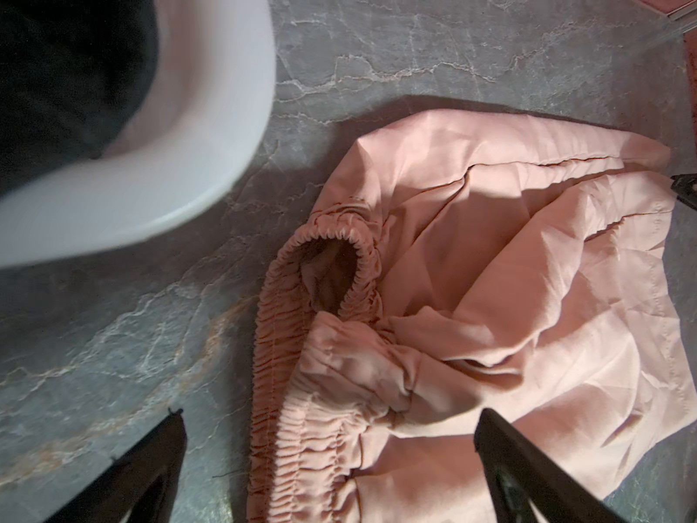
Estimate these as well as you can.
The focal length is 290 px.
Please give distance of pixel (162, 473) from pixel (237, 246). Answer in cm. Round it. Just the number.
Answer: 10
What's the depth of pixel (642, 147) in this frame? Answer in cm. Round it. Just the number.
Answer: 38
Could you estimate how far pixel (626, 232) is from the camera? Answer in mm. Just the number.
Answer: 335
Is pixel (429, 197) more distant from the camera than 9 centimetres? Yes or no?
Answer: yes
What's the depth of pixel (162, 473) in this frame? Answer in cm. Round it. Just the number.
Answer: 8
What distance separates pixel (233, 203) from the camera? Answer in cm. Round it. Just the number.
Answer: 16
